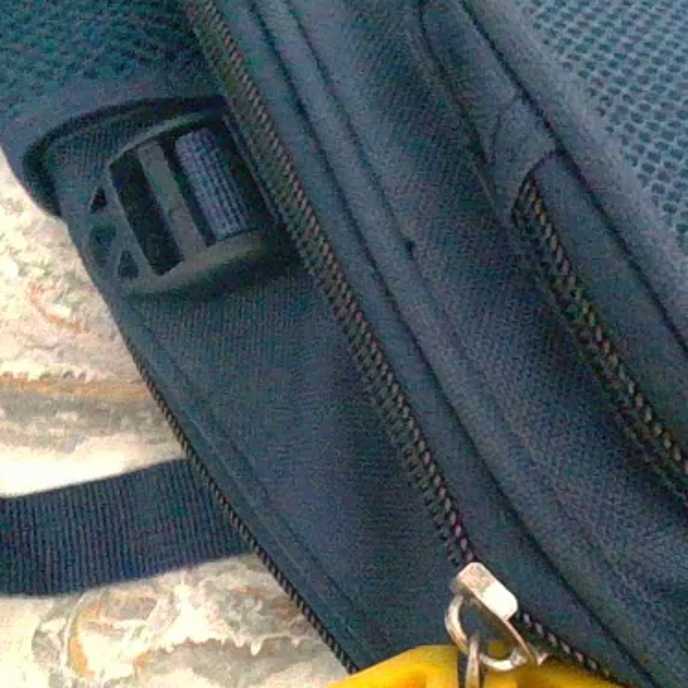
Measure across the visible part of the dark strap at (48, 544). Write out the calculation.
Actual span ≈ 2.2 cm
Edge pixels: (44, 492), (53, 594)
Apparent span = √((53 − 44)² + (594 − 492)²) = 102 px
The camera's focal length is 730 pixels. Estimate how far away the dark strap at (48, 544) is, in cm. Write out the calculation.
Distance from the camera = focal length × actual span ÷ apparent span = 730 × 2.2 ÷ 102 = 15.7 cm
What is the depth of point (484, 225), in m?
0.09
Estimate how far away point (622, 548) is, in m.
0.08
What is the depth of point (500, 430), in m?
0.09
